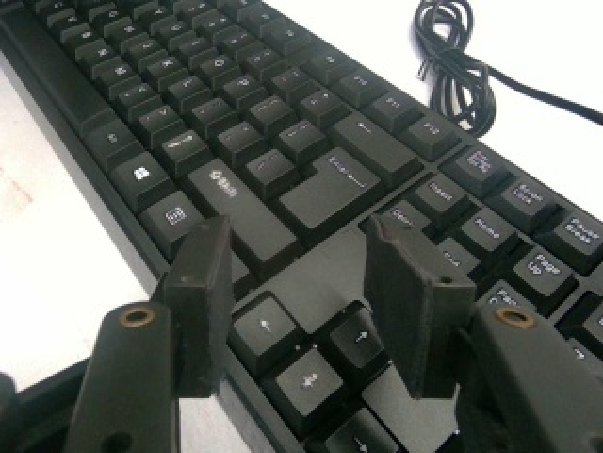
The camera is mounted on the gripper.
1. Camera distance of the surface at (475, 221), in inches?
Roughly 5.4 inches from the viewpoint.
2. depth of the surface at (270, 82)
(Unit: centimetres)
17.5 centimetres, roughly.
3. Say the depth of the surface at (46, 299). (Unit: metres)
About 0.132 metres from the camera.
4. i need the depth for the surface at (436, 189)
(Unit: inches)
Looks like 5.7 inches.
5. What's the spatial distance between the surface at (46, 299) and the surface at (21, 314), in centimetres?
Best guess: 0.9 centimetres.
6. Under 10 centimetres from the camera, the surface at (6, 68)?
No.
